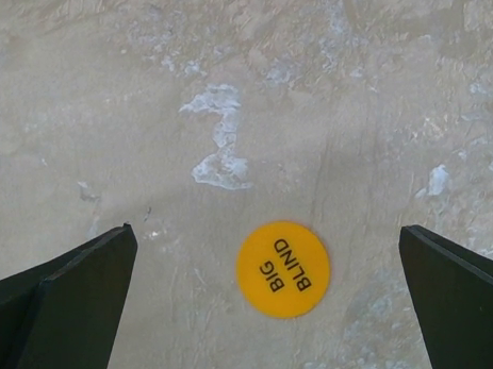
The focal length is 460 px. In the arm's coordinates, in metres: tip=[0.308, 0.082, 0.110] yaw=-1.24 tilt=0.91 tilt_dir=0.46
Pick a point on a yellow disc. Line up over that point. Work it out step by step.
Yellow disc: at (283, 257)
Spot straight below the gripper: (297, 219)
Offset right in the image ≈ -0.008 m
Offset up in the image ≈ -0.020 m
Image right, in the arm's axes = (cos(yaw), sin(yaw)) = (cos(-1.24), sin(-1.24)) = (0.325, -0.946)
Image up, in the arm's axes = (-sin(yaw), cos(yaw)) = (0.946, 0.325)
Move = offset right * image right + offset up * image up = -0.008 * (0.325, -0.946) + (-0.020) * (0.946, 0.325) = (-0.022, 0.001) m
Goal = tip + move = (0.308, 0.082) + (-0.022, 0.001) = (0.286, 0.083) m
Length of the move = sqrt((-0.022)^2 + 0.001^2) = 0.022 m
Lined up before the move (within 0.02 m)? 0.022 >= 0.02, so no
